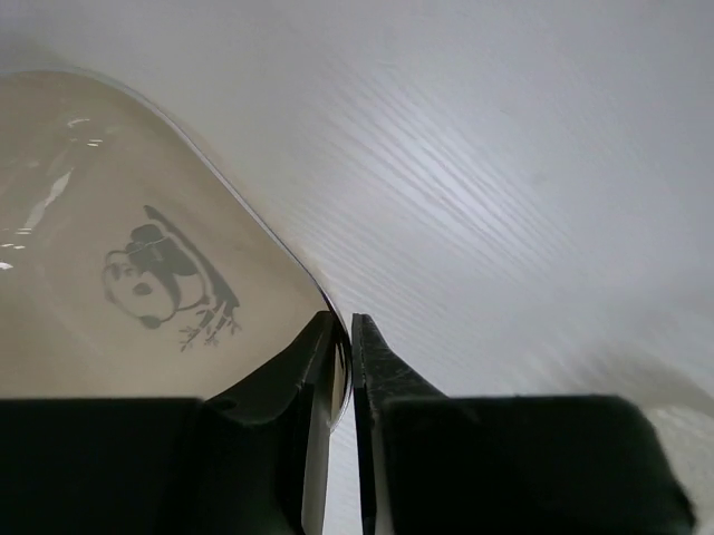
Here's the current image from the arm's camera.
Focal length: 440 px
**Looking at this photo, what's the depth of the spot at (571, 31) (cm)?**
The camera is 20.0cm from the spot at (571, 31).

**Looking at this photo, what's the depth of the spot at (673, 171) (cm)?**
The camera is 23.9cm from the spot at (673, 171).

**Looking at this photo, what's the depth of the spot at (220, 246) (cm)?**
The camera is 15.2cm from the spot at (220, 246).

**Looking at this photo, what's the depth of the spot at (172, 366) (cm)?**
The camera is 16.3cm from the spot at (172, 366).

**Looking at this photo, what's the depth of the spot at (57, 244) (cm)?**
The camera is 14.2cm from the spot at (57, 244).

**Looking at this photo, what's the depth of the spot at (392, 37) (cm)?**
The camera is 18.2cm from the spot at (392, 37).

